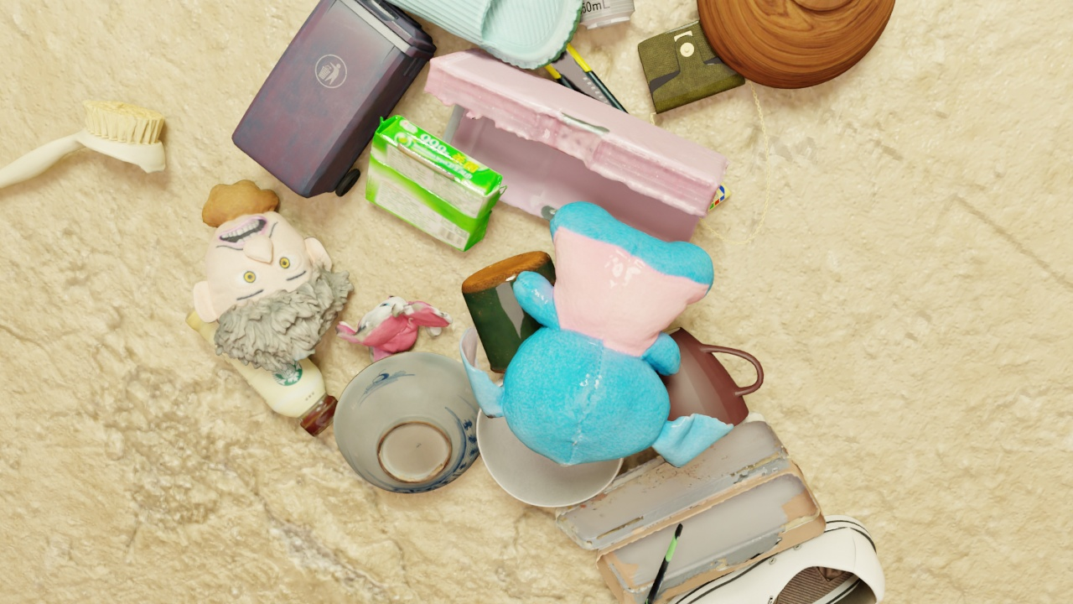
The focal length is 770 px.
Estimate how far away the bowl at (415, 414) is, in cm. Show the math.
Opposite edges: (332, 422), (475, 422)
Physical span ~ 13.1 cm
Span in pixels = 475 - 332 = 143 px
Distance = focal length * physical span / span in pixels = 770 * 13.1 / 143 = 70.5 cm
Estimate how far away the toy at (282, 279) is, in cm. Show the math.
Opposite edges: (272, 191), (273, 374)
Physical span ~ 16.1 cm
Span in pixels = sqrt((273 - 272)**2 + (374 - 191)**2) = 183 px
Distance = focal length * physical span / span in pixels = 770 * 16.1 / 183 = 67.7 cm
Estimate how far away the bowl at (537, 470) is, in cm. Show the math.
Opposite edges: (475, 422), (619, 472)
Physical span ~ 13.8 cm
Span in pixels = sqrt((619 - 475)**2 + (472 - 422)**2) = 152 px
Distance = focal length * physical span / span in pixels = 770 * 13.8 / 152 = 69.9 cm
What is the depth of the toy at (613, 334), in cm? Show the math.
Opposite edges: (565, 205), (680, 466)
Physical span ~ 21.4 cm
Span in pixels = sqrt((680 - 565)**2 + (466 - 205)**2) = 285 px
Distance = focal length * physical span / span in pixels = 770 * 21.4 / 285 = 57.8 cm
